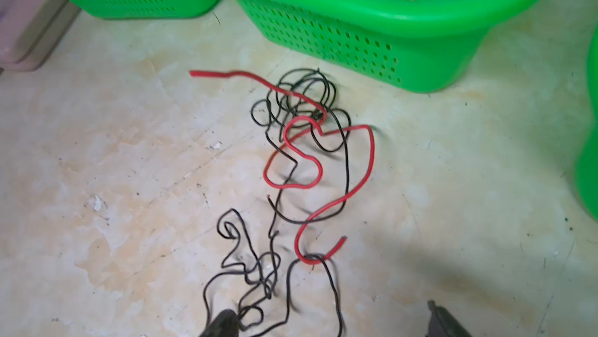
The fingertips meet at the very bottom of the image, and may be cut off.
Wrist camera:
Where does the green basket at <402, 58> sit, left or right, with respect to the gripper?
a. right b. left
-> a.
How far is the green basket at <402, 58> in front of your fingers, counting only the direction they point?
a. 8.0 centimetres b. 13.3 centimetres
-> b.
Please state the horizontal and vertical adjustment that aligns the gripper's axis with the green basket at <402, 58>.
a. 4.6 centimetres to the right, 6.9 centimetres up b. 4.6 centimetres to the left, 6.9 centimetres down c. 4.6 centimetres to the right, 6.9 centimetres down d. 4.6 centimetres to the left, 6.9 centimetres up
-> a.
